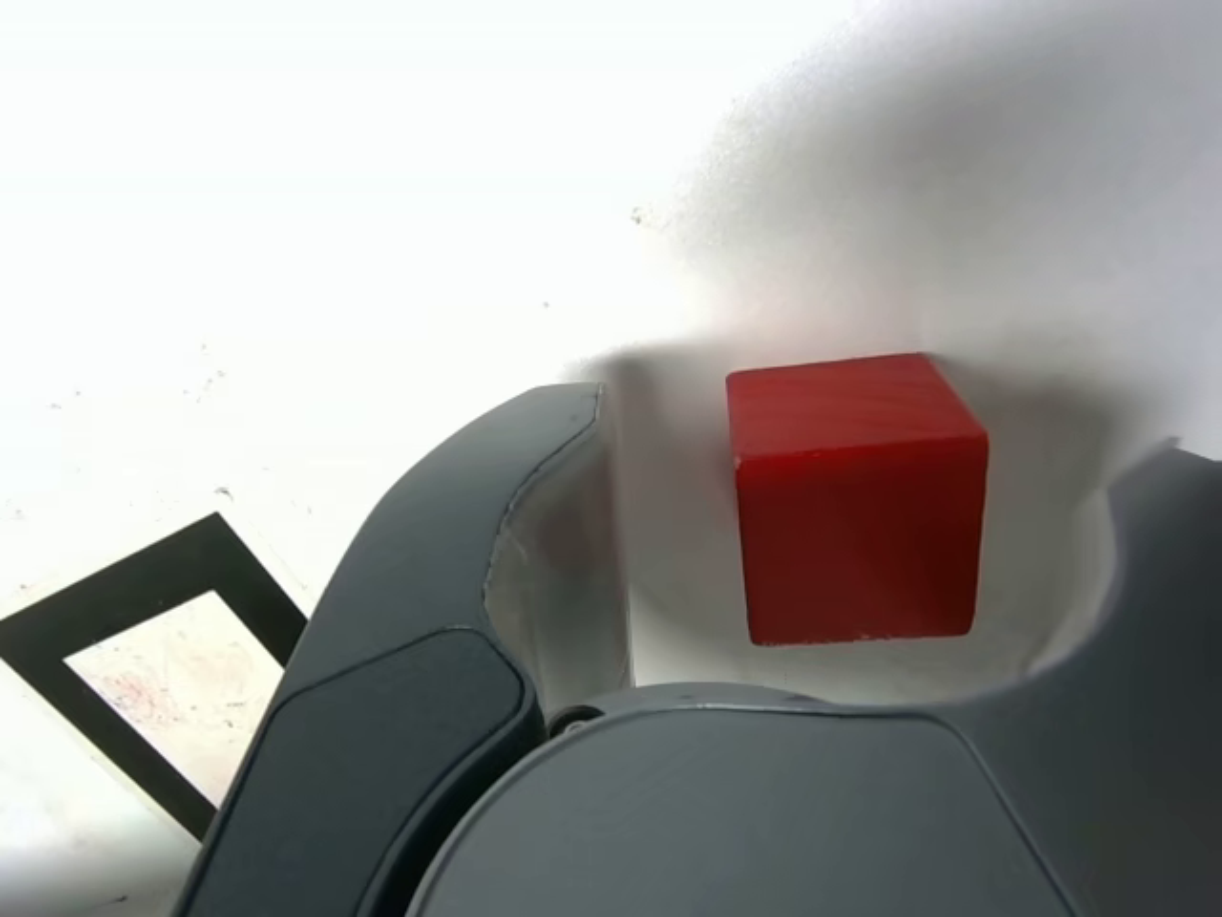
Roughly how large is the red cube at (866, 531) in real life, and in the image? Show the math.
True size ≈ 5.4 cm
Edges: (852, 359), (876, 637)
Apparent size = √((876 - 852)² + (637 - 359)²) = 279 px
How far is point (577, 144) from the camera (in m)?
0.139
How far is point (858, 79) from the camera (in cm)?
13.0
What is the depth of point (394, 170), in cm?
14.5
